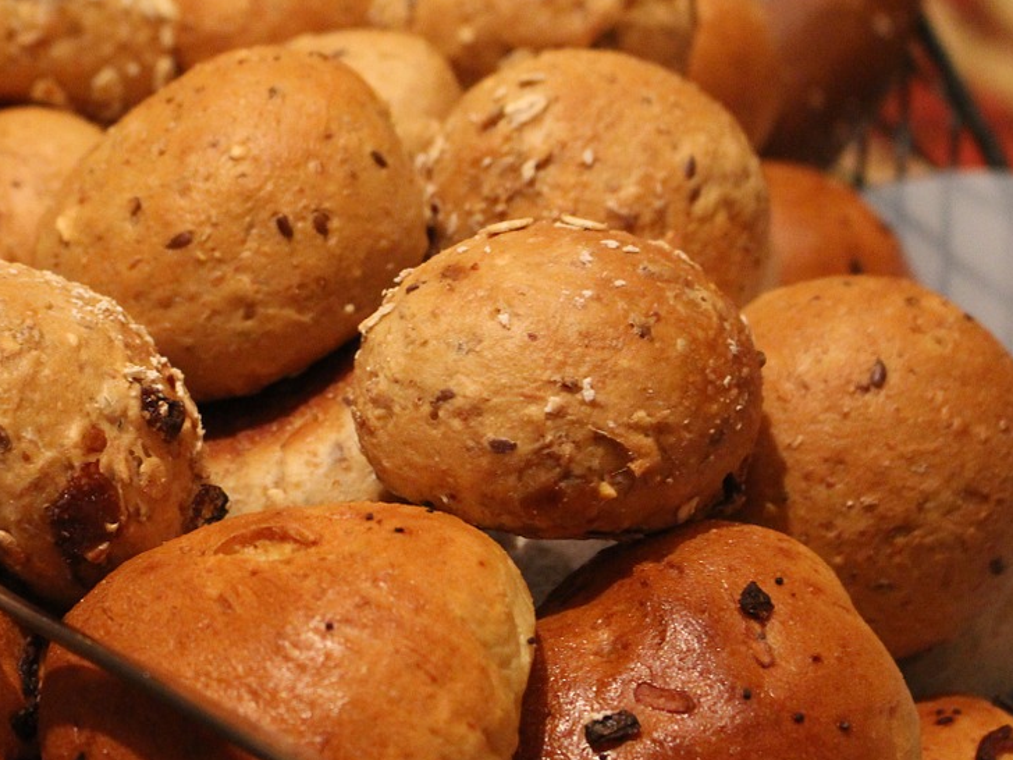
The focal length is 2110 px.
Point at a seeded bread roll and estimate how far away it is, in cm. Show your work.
Location: (558, 384)
Endpoints: (355, 373), (759, 391)
Size in the image = √((759 − 355)² + (391 − 373)²) = 404 px
Physical size ≈ 6.7 cm
Distance from the camera = focal length × physical size / size in the image = 2110 × 6.7 / 404 = 35.0 cm
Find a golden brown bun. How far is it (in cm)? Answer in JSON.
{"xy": [304, 671], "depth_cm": 32.0}
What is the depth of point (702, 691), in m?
0.339
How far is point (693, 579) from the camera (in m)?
0.352
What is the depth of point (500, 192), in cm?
40.2
